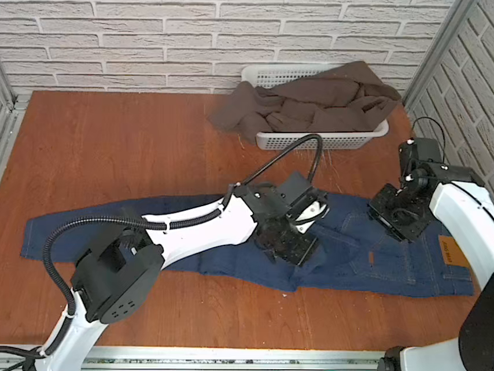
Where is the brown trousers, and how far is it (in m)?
(349, 96), 1.150 m
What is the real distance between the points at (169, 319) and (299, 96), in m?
0.685
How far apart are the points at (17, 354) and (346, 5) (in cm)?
102.7
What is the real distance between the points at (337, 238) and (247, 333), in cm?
30.0
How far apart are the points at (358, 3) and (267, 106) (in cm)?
34.5
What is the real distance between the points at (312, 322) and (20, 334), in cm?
58.1
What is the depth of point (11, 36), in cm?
111.8
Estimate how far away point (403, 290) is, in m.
0.876
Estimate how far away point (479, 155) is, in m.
0.984
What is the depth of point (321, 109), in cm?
114.5
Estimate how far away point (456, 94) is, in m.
1.082
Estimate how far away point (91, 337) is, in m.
0.597
